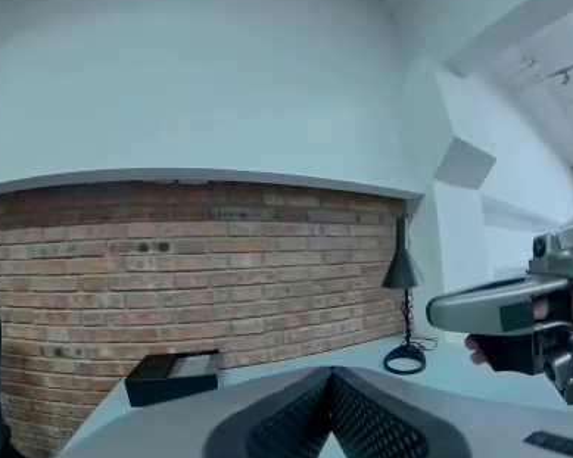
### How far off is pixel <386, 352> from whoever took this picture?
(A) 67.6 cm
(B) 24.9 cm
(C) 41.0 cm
A

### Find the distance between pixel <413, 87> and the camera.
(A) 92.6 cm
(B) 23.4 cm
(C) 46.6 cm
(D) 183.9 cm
A

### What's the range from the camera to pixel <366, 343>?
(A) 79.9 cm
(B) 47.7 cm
A

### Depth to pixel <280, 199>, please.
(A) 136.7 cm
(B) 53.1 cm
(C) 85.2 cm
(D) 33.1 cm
C

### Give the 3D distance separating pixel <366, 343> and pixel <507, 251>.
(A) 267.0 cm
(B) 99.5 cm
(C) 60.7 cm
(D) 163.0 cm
D

